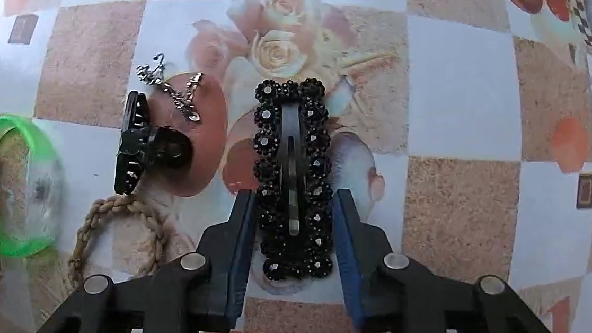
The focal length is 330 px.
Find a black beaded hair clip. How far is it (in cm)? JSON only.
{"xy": [290, 116], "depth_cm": 13.2}
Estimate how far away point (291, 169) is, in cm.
12.5
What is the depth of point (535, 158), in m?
0.131
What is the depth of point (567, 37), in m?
0.140
